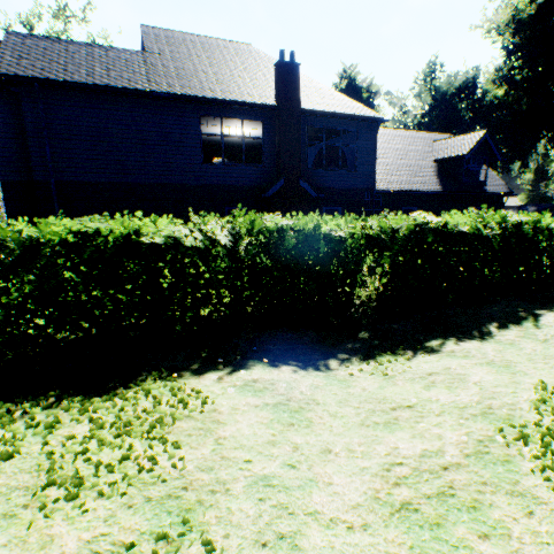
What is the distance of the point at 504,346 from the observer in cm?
708

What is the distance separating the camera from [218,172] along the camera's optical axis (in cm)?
1683

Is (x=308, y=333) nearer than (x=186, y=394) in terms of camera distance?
No

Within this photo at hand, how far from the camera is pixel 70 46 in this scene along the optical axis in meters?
16.3

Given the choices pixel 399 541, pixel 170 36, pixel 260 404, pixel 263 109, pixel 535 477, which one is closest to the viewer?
pixel 399 541

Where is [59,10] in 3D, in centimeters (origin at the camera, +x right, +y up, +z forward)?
(-1821, 2232, 3391)

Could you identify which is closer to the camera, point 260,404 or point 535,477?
point 535,477

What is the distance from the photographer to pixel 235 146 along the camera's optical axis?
86.0 feet

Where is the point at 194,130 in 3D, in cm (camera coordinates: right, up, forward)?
(-340, 614, 1625)

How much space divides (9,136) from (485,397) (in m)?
17.4

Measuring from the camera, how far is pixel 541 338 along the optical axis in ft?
24.5

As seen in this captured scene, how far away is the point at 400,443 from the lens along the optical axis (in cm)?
413

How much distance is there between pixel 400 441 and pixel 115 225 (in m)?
5.68

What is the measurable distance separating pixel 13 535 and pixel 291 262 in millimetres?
6238

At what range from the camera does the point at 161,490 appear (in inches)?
132

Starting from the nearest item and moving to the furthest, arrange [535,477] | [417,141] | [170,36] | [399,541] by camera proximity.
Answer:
[399,541], [535,477], [170,36], [417,141]

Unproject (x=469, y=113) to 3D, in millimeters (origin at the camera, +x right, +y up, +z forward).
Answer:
(30452, 25637, 57538)

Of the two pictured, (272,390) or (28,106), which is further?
(28,106)

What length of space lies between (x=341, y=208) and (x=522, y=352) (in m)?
13.5

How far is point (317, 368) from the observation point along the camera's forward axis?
633cm

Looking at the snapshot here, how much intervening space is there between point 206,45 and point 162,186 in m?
8.86

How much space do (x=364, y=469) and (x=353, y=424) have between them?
2.65ft

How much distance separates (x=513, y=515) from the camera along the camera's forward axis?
122 inches
